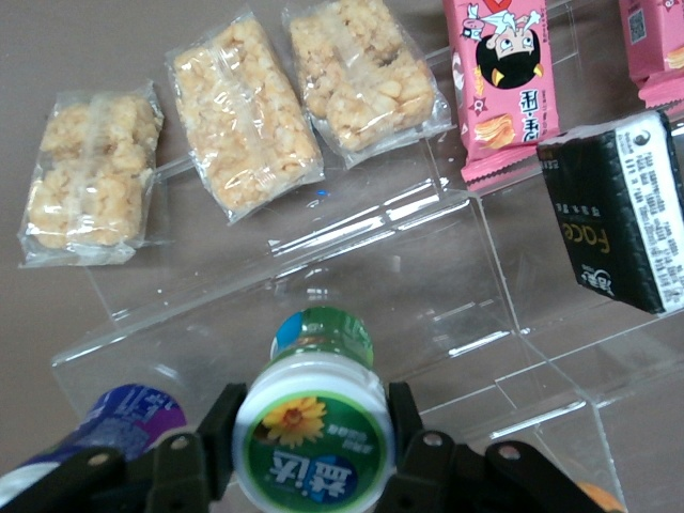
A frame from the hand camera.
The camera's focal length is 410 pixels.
how about the spot at pixel x=310, y=98, is it farther than 4 inches from the camera
1. No
2. Yes
2
Given the spot at pixel x=29, y=395 and the spot at pixel x=90, y=414, return the one closer to the camera.
1. the spot at pixel x=29, y=395
2. the spot at pixel x=90, y=414
2
What's the depth to the spot at pixel x=484, y=399?
1. 22 inches
2. 12 inches
2
What distance separates the spot at pixel x=459, y=165 from the camera?
1. 8 inches
2. 11 inches
2
please estimate depth for the spot at pixel x=442, y=145
1. 11 inches
2. 6 inches
3. 2 inches
4. 4 inches
1
Give me the range from the camera to the spot at pixel x=133, y=60.
1. 11 inches
2. 5 inches
1
How far are the spot at pixel x=133, y=60 and the spot at pixel x=90, y=414 from each other?
1. 6 inches
2. 9 inches
3. 3 inches
4. 4 inches
2
